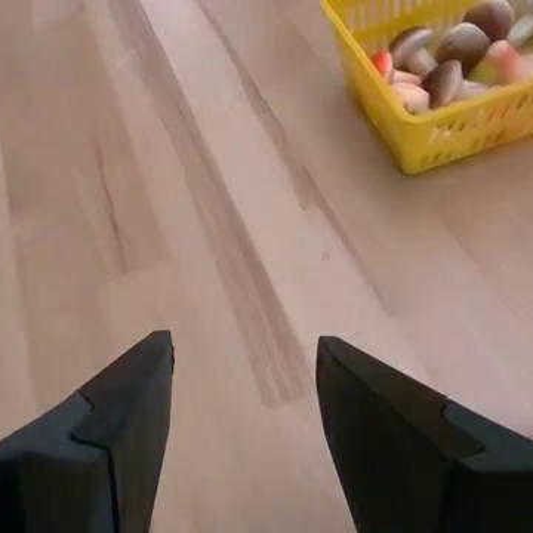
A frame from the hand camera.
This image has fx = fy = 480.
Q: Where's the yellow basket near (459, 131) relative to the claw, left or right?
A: Confirmed: right.
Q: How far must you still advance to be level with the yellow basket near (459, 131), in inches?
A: 6 in more.
